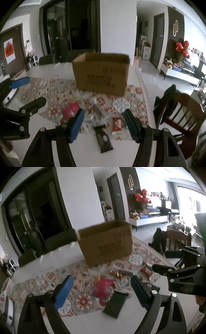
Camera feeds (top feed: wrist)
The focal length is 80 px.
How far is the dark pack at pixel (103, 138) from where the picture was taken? 20.3 centimeters
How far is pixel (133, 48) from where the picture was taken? 119.7 centimeters
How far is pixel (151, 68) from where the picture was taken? 234.5 centimeters
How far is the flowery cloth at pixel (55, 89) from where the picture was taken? 39.7 centimeters
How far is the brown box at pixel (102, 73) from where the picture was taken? 29.5 centimeters
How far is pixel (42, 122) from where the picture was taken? 23.7 centimeters
